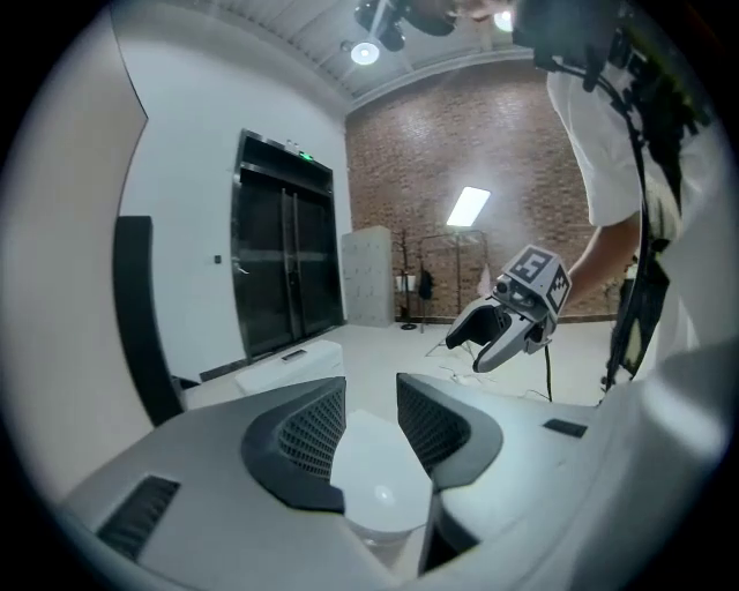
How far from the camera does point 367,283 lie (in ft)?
10.51

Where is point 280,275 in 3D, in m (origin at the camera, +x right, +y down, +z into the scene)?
(-1.404, -0.245, 2.495)

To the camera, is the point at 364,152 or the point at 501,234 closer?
the point at 501,234

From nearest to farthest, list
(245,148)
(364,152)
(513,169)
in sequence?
(245,148) < (513,169) < (364,152)

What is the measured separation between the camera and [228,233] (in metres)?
1.70

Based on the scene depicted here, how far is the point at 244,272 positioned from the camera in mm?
2005

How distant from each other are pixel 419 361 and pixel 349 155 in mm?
4522

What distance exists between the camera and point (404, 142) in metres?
2.85

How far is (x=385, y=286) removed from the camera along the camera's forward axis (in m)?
3.08

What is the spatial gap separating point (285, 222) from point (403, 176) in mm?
2341

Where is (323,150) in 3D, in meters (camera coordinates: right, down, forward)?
(-0.977, -2.898, 2.949)

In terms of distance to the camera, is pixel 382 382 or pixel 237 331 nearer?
pixel 382 382

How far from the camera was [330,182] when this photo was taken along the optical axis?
3.16 meters

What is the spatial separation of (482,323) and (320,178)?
3815mm

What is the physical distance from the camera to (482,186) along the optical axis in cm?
232.7

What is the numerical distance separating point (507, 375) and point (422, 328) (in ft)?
5.30

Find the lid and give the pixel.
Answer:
(375, 469)

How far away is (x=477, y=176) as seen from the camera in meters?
2.33
